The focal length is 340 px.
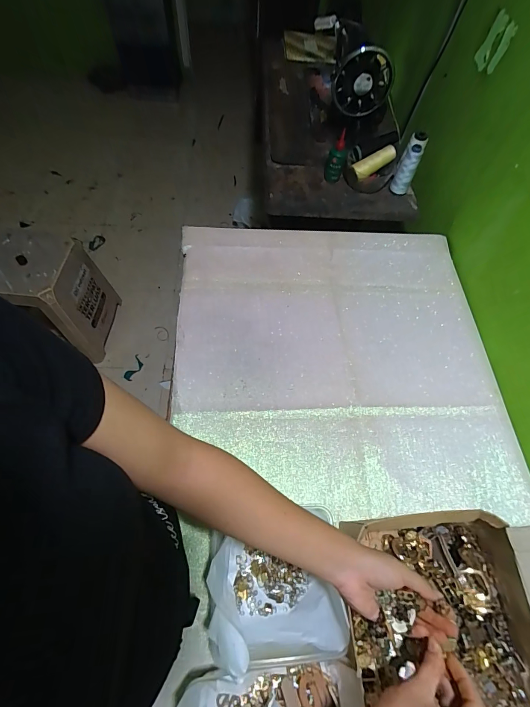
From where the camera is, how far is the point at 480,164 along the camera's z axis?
727 mm

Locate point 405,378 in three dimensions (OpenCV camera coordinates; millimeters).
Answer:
(265, 48, 634)

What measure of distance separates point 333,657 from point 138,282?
1.659 m

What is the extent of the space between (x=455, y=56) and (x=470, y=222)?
43.2cm

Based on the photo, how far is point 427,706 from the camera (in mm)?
295

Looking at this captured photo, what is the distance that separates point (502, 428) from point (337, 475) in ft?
1.025

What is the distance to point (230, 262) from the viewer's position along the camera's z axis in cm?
74.1

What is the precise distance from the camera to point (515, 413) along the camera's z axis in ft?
1.929

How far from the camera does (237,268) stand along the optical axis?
730 millimetres

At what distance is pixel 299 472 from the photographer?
0.543m

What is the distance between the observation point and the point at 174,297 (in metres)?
1.579

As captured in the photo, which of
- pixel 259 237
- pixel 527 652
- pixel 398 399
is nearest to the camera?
pixel 527 652

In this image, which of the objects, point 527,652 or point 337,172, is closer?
point 527,652

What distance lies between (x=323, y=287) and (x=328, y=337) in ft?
0.419

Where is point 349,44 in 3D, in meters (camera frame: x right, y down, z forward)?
(0.231, -0.841, 0.917)

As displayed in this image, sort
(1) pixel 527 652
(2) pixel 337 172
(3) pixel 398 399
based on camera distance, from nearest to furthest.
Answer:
1. (1) pixel 527 652
2. (3) pixel 398 399
3. (2) pixel 337 172

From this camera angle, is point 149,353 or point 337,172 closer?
point 337,172

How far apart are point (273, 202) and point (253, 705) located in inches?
36.21

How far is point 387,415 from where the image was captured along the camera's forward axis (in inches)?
23.42

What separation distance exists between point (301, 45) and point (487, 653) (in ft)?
5.736

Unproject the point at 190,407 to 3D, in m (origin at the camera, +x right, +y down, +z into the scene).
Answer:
(-0.128, 0.093, 0.577)

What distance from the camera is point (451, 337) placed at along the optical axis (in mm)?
678

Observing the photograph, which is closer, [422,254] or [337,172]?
[422,254]
